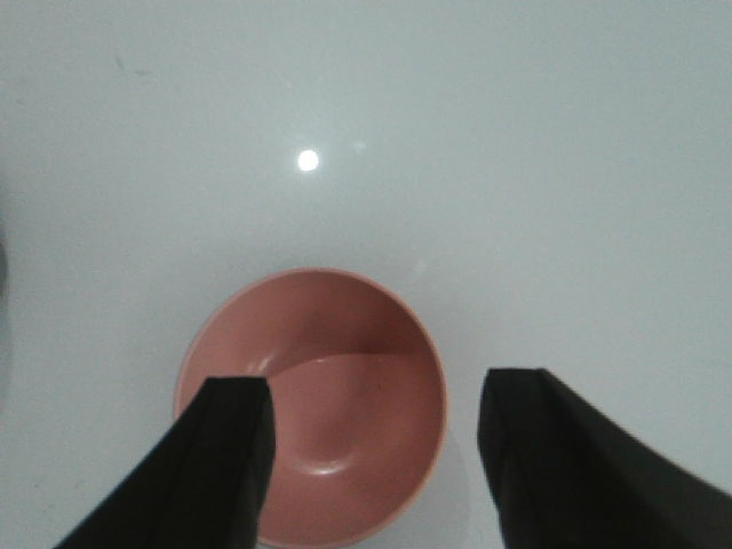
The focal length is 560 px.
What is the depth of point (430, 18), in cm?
41.4
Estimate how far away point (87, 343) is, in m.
0.349
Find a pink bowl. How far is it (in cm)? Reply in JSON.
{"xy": [347, 359], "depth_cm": 32.5}
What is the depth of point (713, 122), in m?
0.376
